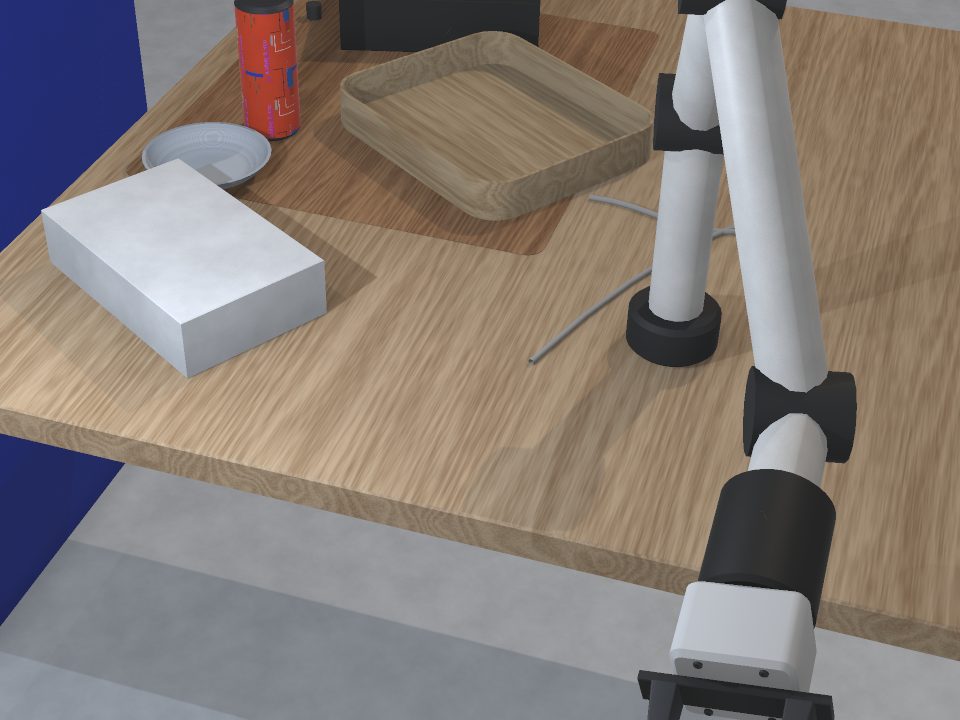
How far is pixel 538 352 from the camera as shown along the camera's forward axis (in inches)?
46.01

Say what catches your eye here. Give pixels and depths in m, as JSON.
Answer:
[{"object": "tray", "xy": [496, 123], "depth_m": 1.458}, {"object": "can", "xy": [268, 67], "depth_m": 1.378}]

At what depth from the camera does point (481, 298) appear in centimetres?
123.3

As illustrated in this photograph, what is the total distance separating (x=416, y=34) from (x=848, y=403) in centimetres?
81.8

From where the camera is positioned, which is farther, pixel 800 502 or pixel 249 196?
pixel 249 196

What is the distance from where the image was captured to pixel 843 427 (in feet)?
2.92

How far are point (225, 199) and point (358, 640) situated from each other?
862 millimetres

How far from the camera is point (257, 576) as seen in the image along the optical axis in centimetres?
204.0

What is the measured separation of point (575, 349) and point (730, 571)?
1.304 feet

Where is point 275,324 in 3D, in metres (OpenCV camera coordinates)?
(-0.158, -0.027, 1.178)

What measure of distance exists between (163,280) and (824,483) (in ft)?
1.67

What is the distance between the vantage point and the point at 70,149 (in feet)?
6.20

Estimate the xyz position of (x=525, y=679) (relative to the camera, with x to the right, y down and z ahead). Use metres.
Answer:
(0.057, 0.400, 1.908)

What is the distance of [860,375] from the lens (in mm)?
1162

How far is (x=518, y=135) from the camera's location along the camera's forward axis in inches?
56.69

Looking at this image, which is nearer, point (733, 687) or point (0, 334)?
point (733, 687)

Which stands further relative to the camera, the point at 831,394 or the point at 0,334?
the point at 0,334

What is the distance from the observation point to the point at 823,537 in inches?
32.81
